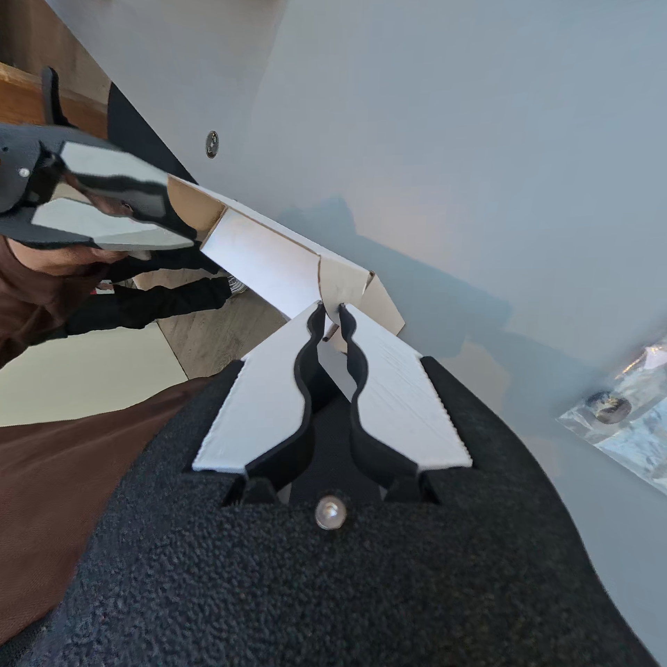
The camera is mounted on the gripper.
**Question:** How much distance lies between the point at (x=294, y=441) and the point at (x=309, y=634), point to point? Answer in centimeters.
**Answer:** 3.4

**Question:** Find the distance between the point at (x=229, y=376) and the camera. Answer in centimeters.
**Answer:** 8.8

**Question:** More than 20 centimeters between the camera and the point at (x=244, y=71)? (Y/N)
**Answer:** Y.

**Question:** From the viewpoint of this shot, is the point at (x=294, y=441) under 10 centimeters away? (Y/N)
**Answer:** Y.

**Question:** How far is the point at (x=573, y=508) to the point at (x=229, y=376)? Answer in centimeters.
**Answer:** 26.1

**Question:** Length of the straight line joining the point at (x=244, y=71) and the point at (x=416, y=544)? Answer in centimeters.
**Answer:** 48.6

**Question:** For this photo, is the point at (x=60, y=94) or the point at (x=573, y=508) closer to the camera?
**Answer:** point at (x=573, y=508)

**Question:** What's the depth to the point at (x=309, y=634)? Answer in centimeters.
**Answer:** 3.8

